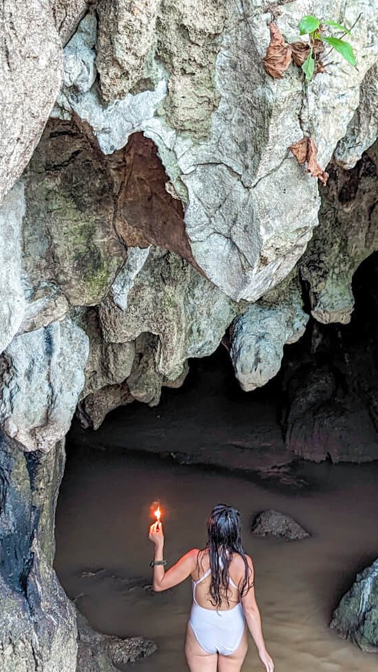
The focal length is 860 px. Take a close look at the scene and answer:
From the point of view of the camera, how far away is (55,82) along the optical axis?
2.79 meters

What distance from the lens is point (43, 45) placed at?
265cm

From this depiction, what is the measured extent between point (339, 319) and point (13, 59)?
5081mm

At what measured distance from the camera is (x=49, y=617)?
4.87m

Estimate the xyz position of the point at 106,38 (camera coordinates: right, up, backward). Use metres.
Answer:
(-0.27, 1.00, -2.99)

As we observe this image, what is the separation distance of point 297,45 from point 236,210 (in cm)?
68

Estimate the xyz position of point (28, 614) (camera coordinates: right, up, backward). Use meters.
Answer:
(-0.88, -1.54, -4.76)

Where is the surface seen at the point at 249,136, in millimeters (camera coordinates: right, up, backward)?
(239, 773, -3373)

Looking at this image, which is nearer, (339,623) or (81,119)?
(81,119)

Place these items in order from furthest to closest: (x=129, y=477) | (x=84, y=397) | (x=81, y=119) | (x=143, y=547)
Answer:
(x=129, y=477)
(x=143, y=547)
(x=84, y=397)
(x=81, y=119)

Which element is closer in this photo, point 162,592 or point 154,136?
point 154,136

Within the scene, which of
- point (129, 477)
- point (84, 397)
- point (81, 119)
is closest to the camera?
point (81, 119)

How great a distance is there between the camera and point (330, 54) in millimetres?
3326

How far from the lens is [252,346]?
6.86m

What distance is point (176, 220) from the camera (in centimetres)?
376

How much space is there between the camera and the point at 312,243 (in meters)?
7.09

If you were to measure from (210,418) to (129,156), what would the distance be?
25.0ft

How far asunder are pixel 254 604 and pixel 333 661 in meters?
1.78

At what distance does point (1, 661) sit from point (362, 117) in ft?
11.0

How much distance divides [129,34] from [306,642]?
485 cm

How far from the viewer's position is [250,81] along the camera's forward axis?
328cm

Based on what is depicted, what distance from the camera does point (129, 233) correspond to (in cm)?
409

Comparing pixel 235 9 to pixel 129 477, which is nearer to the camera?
pixel 235 9
